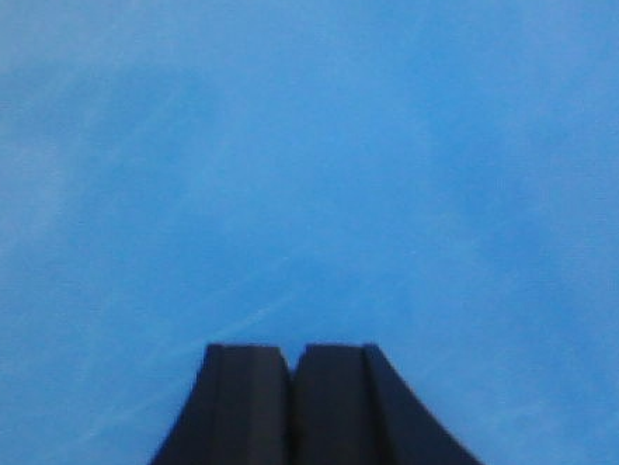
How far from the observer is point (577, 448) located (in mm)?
192

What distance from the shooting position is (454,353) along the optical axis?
19.0 centimetres

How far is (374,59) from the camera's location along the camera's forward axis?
18.2cm

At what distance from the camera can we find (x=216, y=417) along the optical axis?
93mm

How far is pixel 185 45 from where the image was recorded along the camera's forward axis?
0.179 meters

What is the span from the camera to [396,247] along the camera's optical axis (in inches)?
7.37

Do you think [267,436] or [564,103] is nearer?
[267,436]

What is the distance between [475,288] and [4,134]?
0.428 ft

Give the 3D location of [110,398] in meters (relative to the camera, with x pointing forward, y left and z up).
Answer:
(0.186, 0.053, -0.044)

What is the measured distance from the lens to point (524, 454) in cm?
19.2

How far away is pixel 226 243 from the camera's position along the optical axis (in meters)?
0.185

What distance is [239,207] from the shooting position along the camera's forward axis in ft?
0.605

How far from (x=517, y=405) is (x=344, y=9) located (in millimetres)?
115

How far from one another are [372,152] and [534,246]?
0.050 meters

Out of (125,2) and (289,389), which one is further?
(125,2)

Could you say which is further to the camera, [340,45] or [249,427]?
[340,45]

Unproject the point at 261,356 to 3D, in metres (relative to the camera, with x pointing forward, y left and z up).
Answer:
(0.107, 0.007, -0.019)

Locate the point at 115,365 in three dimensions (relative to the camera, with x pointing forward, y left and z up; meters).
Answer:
(0.185, 0.052, -0.036)

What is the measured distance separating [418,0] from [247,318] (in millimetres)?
95

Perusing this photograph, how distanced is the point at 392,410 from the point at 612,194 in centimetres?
12.2
